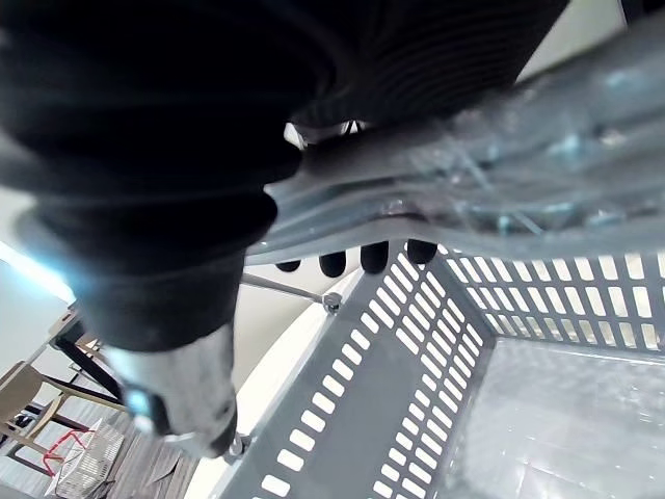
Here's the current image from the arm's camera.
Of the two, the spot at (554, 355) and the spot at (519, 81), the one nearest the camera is the spot at (519, 81).
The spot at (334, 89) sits 69 millimetres from the camera.
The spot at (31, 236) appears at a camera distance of 50 millimetres.
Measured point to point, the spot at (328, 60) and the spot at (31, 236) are 59 millimetres apart.
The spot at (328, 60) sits 57 millimetres from the camera.
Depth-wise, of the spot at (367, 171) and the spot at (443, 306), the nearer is the spot at (367, 171).
